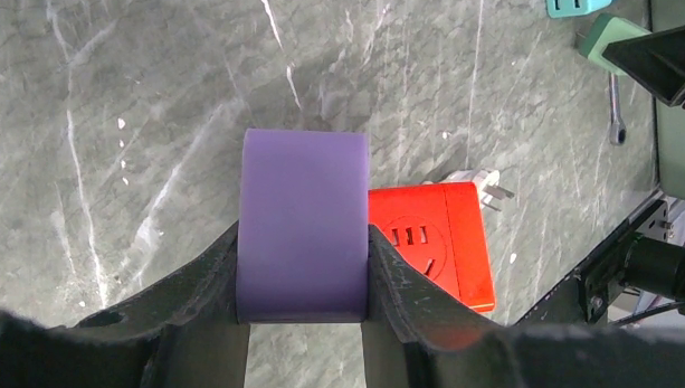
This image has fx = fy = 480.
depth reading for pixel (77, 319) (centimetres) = 24.8
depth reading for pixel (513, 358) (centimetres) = 3.5
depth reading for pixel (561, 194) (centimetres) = 49.7
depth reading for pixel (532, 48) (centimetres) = 42.4
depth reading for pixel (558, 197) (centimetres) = 49.5
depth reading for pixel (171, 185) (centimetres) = 26.3
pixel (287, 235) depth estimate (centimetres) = 11.9
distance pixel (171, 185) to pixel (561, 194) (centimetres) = 39.5
